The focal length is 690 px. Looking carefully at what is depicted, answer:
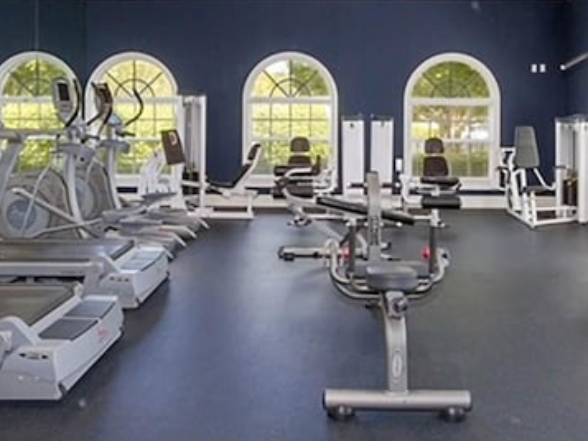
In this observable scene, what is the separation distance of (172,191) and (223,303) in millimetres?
2993

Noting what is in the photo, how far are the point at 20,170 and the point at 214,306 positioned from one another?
5542 millimetres

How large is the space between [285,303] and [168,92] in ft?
19.7

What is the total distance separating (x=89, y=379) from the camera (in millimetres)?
3295

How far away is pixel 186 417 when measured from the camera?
2.86 metres

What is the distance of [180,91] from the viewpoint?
9.55m

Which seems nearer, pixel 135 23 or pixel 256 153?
pixel 256 153

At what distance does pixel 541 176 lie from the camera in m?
9.32

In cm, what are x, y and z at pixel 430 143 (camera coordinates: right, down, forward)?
(185, -103, 909)

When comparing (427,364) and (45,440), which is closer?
(45,440)

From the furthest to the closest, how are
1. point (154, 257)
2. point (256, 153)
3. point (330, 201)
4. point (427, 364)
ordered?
1. point (256, 153)
2. point (154, 257)
3. point (330, 201)
4. point (427, 364)

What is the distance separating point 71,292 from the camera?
380 cm

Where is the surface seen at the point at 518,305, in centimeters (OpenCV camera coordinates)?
(149, 56, 450)

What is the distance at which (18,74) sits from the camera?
340 inches

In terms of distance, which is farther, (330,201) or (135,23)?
(135,23)

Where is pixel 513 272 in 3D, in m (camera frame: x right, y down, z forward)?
(1.79, 0.42, 5.50)

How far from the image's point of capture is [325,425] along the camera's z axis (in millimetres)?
2741

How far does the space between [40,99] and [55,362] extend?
6622 mm

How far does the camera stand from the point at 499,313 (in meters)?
4.31

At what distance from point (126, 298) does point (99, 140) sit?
7.11 feet

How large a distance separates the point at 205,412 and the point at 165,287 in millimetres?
2280

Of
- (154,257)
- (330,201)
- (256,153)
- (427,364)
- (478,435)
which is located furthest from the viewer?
(256,153)

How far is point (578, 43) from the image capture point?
870 centimetres
